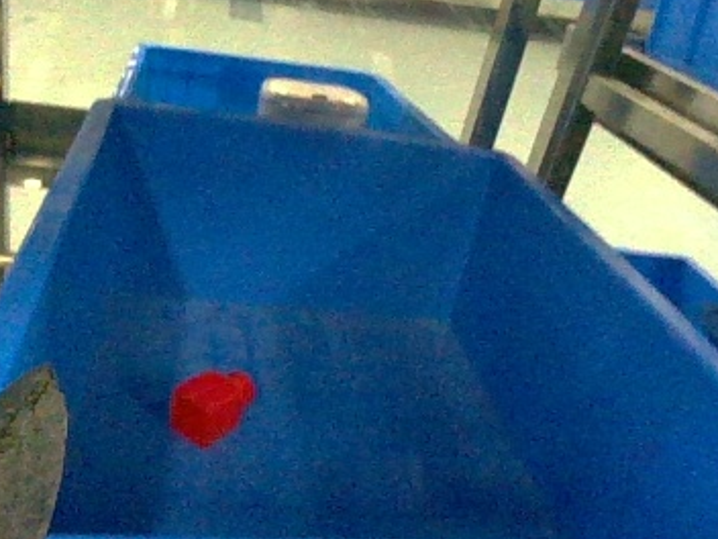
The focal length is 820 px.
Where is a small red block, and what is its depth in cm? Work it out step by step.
Location: (211, 401)
Edge pixels: (180, 433), (241, 372)
Apparent span = sqrt((241 - 180)**2 + (433 - 372)**2) = 86 px
Real span ~ 5.7 cm
Distance = focal length * real span / apparent span = 820 * 5.7 / 86 = 54.3 cm
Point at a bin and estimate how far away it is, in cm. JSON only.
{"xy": [188, 78], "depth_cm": 105.2}
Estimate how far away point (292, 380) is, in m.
0.638
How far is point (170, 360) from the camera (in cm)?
63.1
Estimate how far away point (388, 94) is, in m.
1.002
